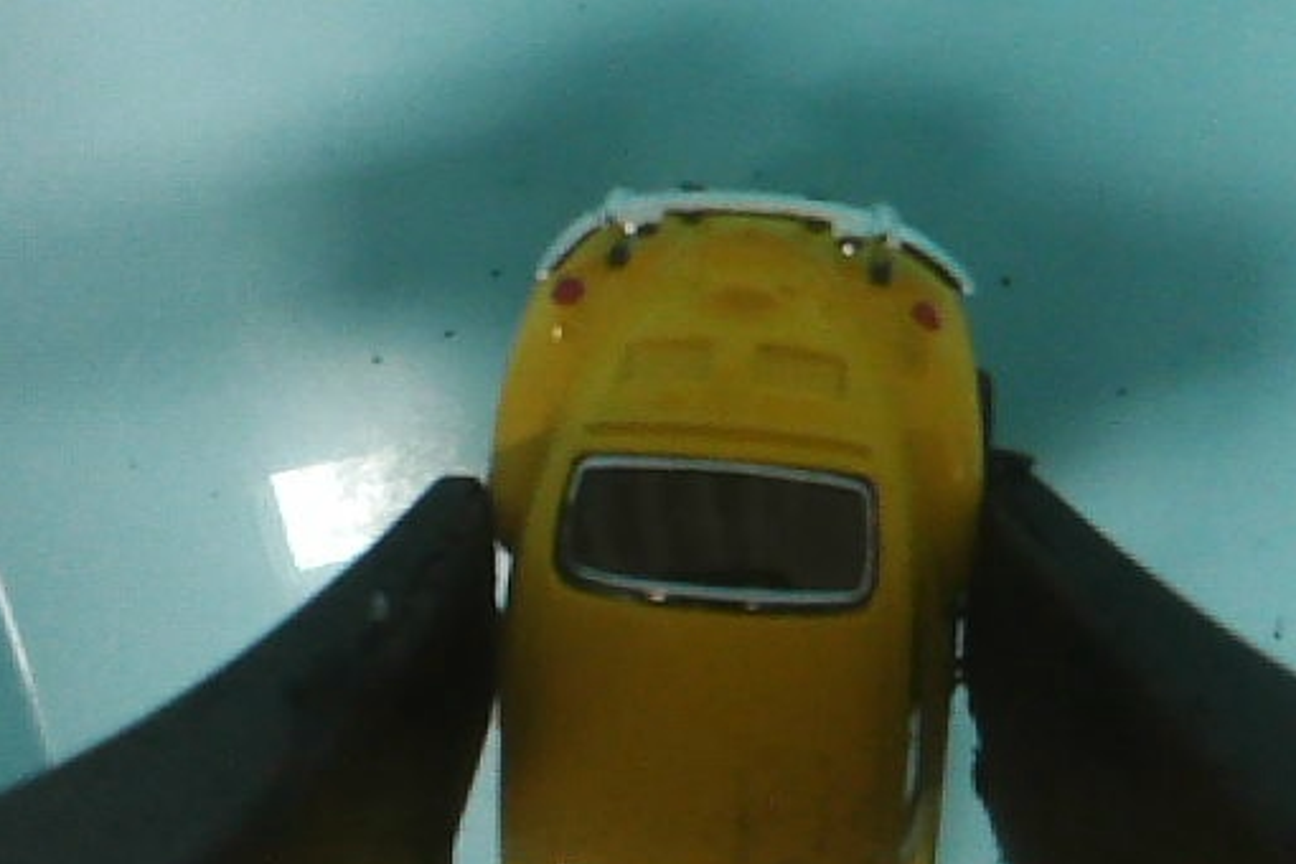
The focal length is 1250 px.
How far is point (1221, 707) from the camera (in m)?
0.073
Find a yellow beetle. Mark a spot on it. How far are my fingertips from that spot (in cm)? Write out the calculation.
Where the fingertips would meet: at (726, 628), depth ≈ 11.6 cm
Yellow beetle: at (738, 451), depth ≈ 10.2 cm
Forward = object depth - fingertip depth = 10.2 - 11.6 = -1.4 cm
Right of the fingertips ≈ 0.1 cm
Down from the fingertips ≈ -1.8 cm
Straight-line distance = √(forward² + right² + down²) = √((-1.4)² + 0.1² + (-1.8)²) = 2.3 cm
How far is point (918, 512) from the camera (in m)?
0.108
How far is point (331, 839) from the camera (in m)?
0.069
